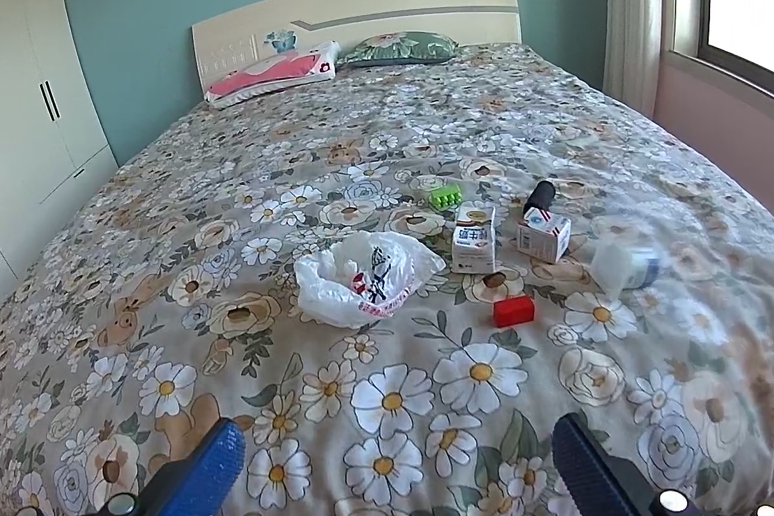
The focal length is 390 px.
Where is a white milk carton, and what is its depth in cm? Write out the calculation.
Position in the image: (476, 229)
Edge pixels: (453, 238), (495, 238)
Size in the image = 495 - 453 = 42 px
Actual size ~ 5.0 cm
Depth = focal length * actual size / size in the image = 390 * 5.0 / 42 = 46.4 cm
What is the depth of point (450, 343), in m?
0.383
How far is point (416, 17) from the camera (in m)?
1.608
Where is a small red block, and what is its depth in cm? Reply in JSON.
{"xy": [515, 311], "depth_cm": 38.8}
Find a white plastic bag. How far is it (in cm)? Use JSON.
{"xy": [331, 296], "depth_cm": 35.1}
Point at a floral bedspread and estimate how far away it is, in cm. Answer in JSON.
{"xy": [398, 478], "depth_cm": 29.1}
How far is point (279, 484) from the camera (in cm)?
29.6
